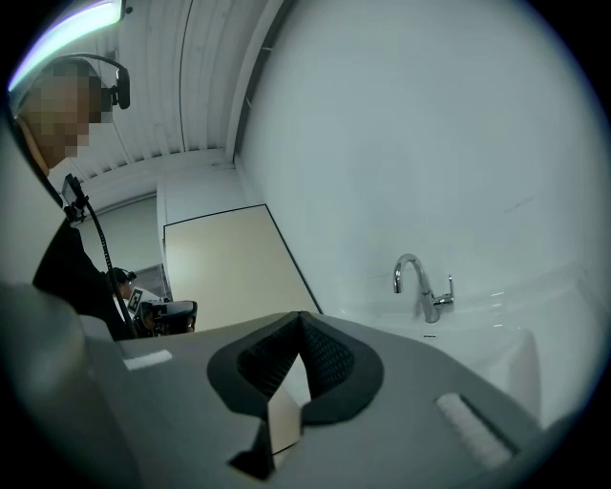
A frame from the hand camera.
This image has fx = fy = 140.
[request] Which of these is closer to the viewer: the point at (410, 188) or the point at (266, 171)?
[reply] The point at (410, 188).
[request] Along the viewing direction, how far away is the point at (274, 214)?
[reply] 49 inches.
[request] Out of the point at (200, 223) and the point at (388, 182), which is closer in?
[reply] The closer one is the point at (388, 182).
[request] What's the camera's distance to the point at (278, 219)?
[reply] Depth: 47 inches.
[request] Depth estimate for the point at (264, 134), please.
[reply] Roughly 42 inches from the viewpoint.
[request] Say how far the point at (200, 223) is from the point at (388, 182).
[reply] It comes to 49 inches.
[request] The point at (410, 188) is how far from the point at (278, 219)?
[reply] It comes to 39 inches.
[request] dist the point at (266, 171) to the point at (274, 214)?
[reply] Looks like 15 inches.
